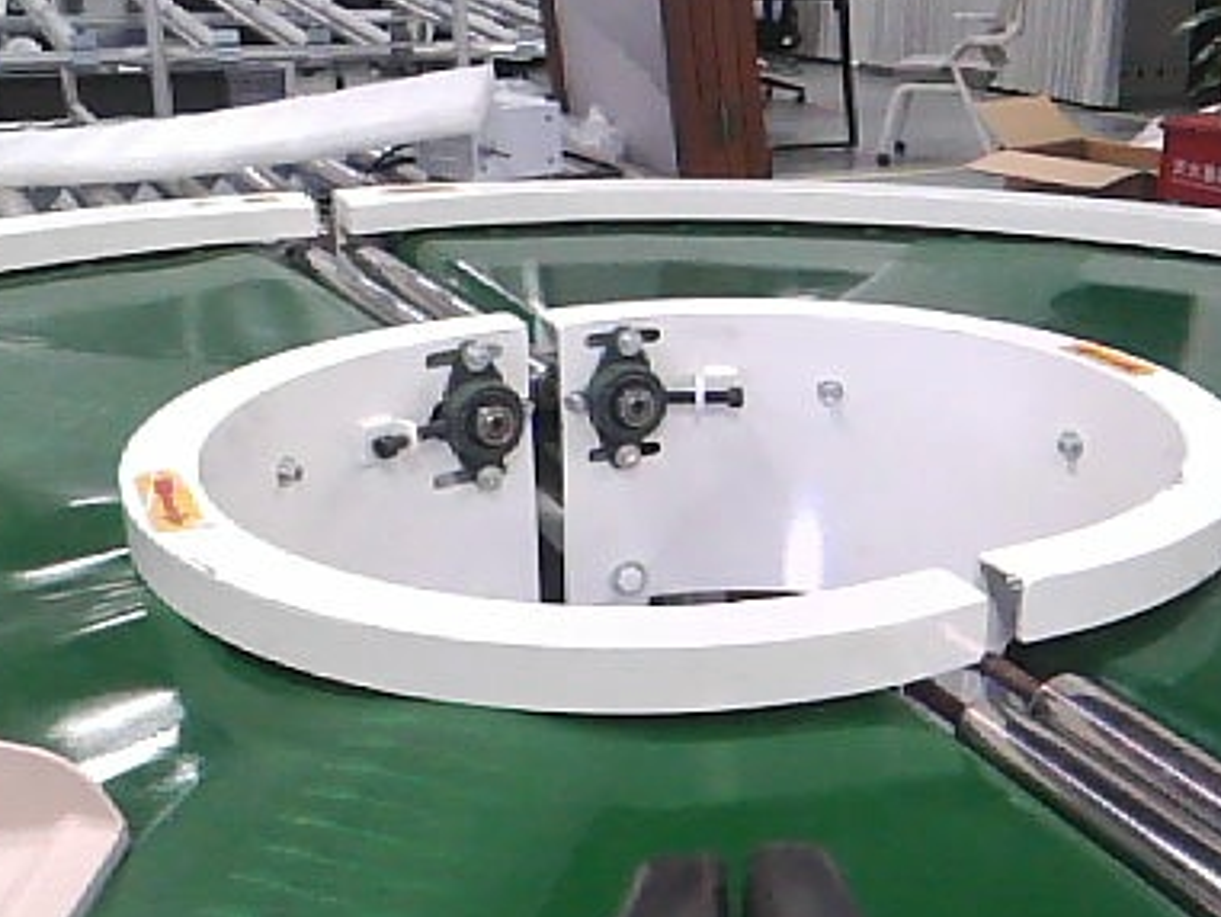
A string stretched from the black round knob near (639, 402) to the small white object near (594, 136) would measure 1129 millimeters.
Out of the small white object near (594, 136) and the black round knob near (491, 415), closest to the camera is the black round knob.
